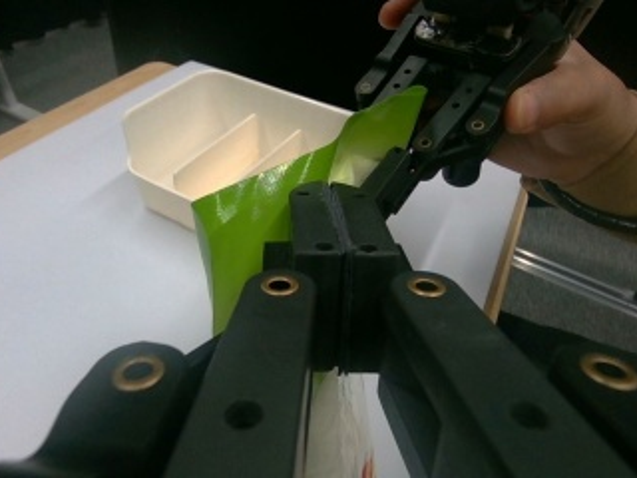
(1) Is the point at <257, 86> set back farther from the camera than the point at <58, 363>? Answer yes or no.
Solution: yes
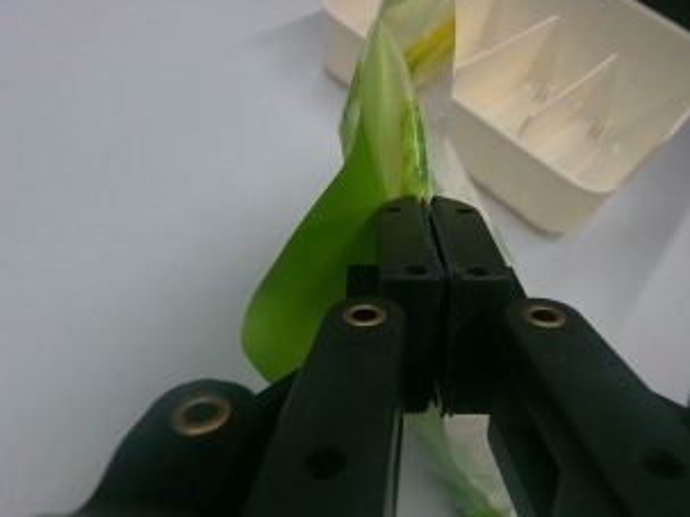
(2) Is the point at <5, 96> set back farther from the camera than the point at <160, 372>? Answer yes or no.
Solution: yes
